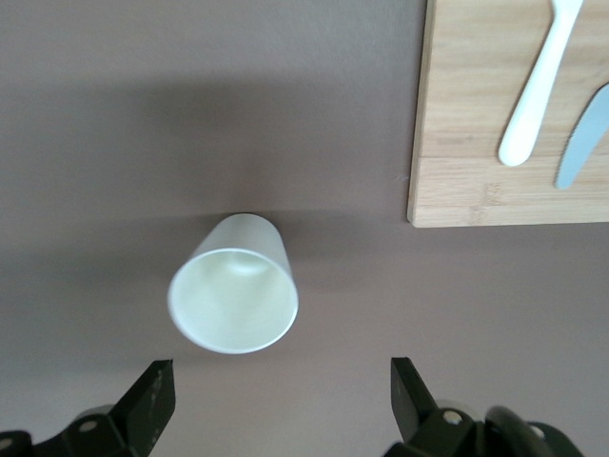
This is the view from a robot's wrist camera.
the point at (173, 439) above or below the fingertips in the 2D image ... below
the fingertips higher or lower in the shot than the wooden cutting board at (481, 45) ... lower
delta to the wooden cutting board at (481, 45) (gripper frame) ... right by 122 mm; up by 168 mm; forward by 86 mm
